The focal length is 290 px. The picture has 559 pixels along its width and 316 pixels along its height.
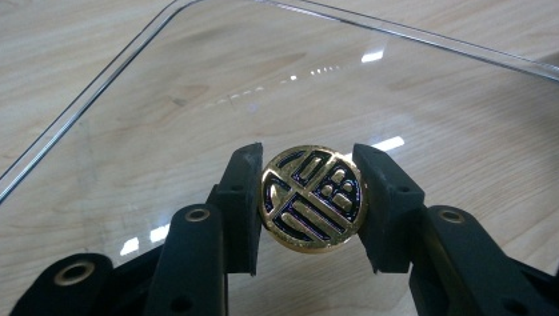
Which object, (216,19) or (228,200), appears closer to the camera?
(228,200)

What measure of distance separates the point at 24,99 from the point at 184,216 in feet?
0.685

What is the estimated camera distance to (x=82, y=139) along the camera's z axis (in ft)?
0.592

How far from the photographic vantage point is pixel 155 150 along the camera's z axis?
0.173 m

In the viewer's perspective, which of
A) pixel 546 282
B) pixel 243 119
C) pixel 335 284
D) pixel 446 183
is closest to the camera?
pixel 546 282

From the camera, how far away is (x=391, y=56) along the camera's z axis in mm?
201

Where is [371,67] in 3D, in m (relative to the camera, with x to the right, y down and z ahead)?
(0.063, -0.062, 0.197)

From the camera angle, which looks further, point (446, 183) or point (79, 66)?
point (79, 66)

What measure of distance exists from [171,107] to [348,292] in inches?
5.94

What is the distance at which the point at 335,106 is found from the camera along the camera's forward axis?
7.18 inches

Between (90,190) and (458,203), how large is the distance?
7.84 inches

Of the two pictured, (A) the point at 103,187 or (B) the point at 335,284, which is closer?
(B) the point at 335,284

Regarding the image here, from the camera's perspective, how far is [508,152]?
0.523 feet

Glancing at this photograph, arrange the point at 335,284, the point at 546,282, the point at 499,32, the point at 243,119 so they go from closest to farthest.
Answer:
the point at 546,282 < the point at 335,284 < the point at 243,119 < the point at 499,32

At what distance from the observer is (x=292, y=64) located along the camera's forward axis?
20.3 centimetres

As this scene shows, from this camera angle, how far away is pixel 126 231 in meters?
0.149

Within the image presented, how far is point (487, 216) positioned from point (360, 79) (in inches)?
4.23

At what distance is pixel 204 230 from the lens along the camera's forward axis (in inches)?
2.61

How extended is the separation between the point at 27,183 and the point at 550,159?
0.294 metres

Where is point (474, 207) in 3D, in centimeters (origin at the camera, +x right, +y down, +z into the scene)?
(9.9, 2.5, 14.5)

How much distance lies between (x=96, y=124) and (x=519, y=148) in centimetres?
25.4

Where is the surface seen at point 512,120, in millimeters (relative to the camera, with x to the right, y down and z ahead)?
(138, -22, 170)

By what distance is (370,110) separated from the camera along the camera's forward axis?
0.588ft
